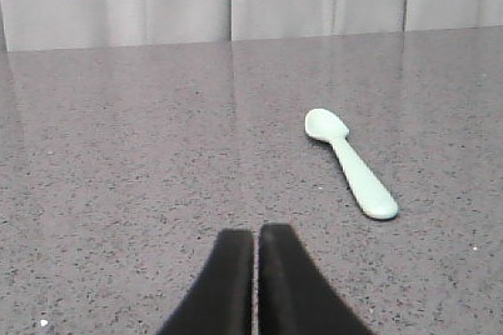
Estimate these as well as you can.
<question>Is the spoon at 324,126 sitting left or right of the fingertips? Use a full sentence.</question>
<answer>To bring the tool in line with the spoon at 324,126, nudge it right.</answer>
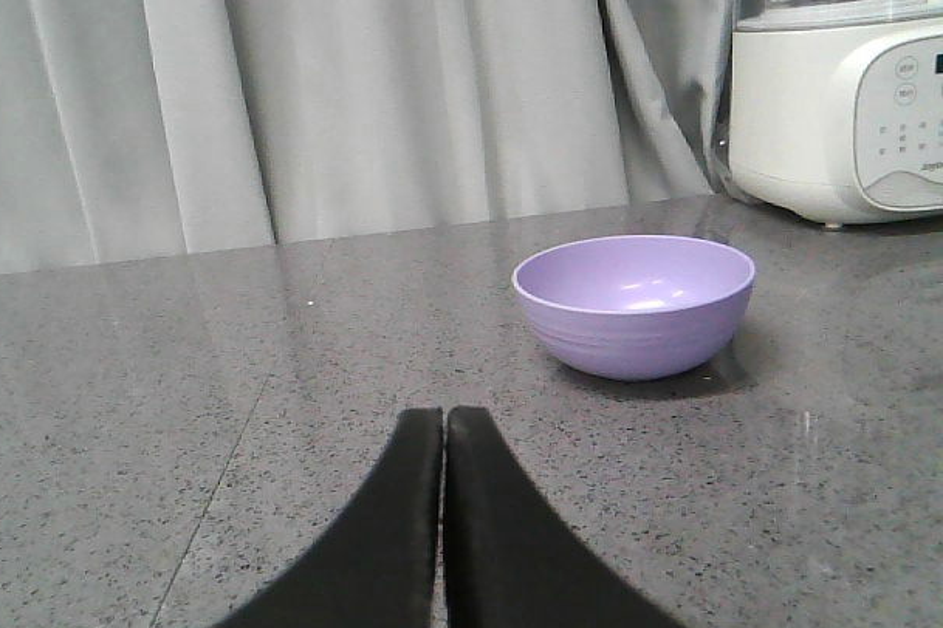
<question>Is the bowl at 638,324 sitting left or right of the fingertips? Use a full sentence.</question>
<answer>To bring the tool in line with the bowl at 638,324, nudge it right.</answer>
